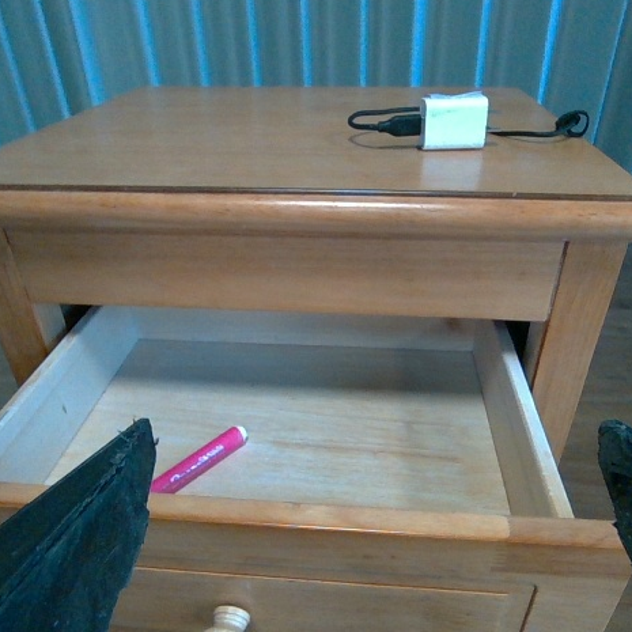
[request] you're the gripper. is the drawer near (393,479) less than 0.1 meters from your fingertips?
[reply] No
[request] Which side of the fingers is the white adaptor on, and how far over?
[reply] Around 0.087 meters right.
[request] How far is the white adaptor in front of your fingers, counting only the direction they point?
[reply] Looks like 0.343 meters.
